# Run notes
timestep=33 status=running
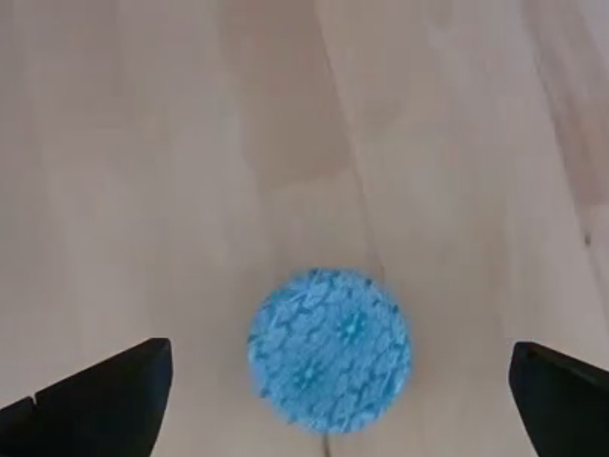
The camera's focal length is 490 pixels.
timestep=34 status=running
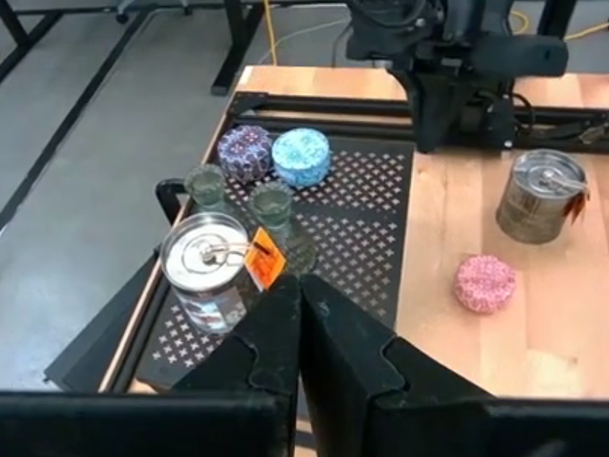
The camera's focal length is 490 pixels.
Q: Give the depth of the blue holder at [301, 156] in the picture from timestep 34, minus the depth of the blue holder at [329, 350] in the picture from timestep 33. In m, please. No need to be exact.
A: 0.34 meters
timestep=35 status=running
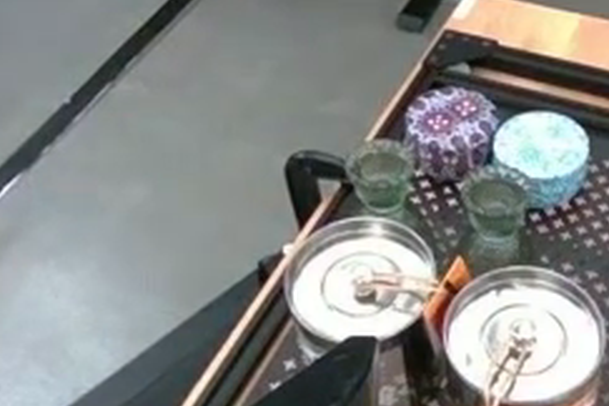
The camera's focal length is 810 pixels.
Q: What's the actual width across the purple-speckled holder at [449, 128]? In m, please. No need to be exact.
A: 0.06 meters
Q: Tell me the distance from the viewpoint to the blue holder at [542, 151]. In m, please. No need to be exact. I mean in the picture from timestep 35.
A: 0.53 meters
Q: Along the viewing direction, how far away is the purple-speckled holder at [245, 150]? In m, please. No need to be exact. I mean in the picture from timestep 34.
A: 0.54 meters
